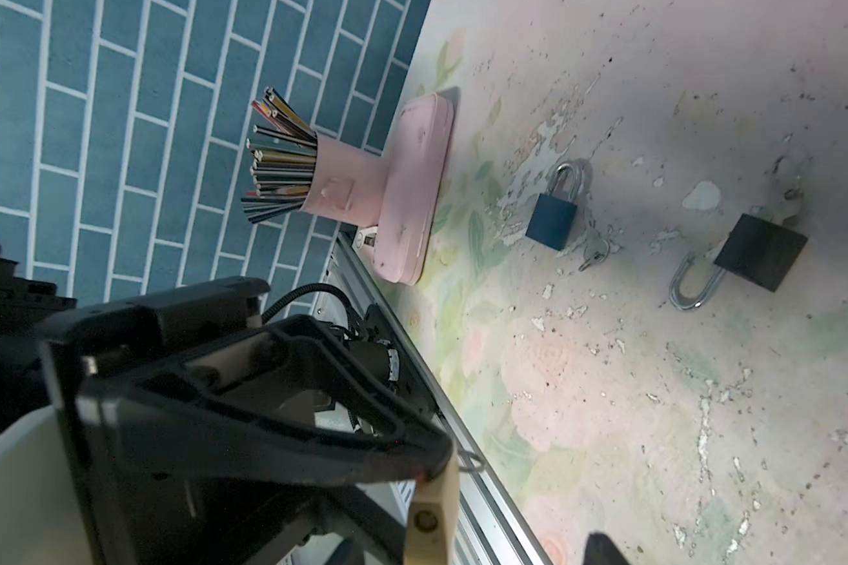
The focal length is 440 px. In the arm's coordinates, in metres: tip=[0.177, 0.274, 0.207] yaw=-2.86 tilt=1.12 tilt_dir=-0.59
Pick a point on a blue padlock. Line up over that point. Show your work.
Blue padlock: pixel (553, 217)
Where the gripper would land: (787, 497)
Offset right in the image: about -0.115 m
Offset up in the image: about 0.182 m
Image right, in the arm's axes = (cos(yaw), sin(yaw)) = (cos(-2.86), sin(-2.86)) = (-0.961, -0.278)
Image up, in the arm's axes = (-sin(yaw), cos(yaw)) = (0.278, -0.961)
Move = offset right * image right + offset up * image up = -0.115 * (-0.961, -0.278) + 0.182 * (0.278, -0.961) = (0.161, -0.143) m
Goal = tip + move = (0.177, 0.274) + (0.161, -0.143) = (0.338, 0.131) m
Length of the move = sqrt(0.161^2 + (-0.143)^2) = 0.215 m
Lined up already (within 0.02 m)? 0.215 >= 0.02, so no
